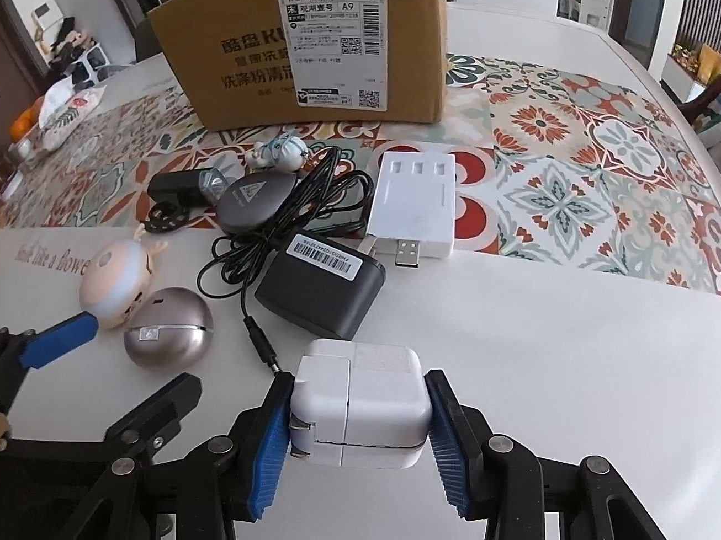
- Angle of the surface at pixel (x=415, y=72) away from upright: 4°
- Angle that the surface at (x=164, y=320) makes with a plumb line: 84°
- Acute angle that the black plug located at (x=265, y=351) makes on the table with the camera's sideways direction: 60°
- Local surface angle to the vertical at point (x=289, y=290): 79°
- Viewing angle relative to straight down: 33°
